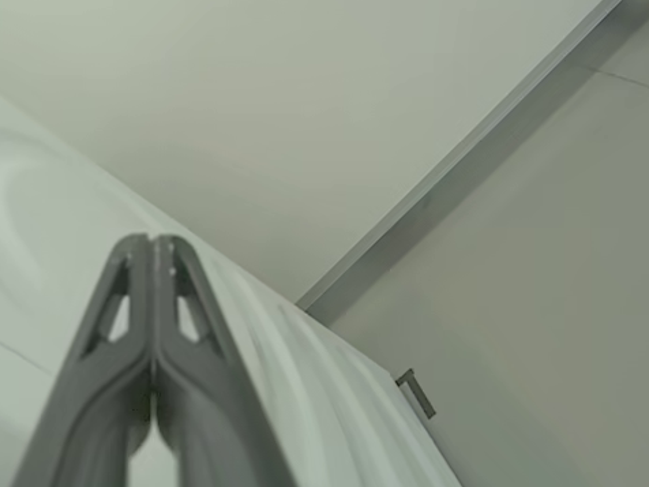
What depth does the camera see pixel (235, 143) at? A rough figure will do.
Roughly 0.84 m.
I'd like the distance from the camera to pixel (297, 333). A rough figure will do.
Roughly 0.71 m.
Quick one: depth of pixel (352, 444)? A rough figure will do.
Roughly 0.57 m.
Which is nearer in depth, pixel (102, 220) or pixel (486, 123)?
Pixel (102, 220).
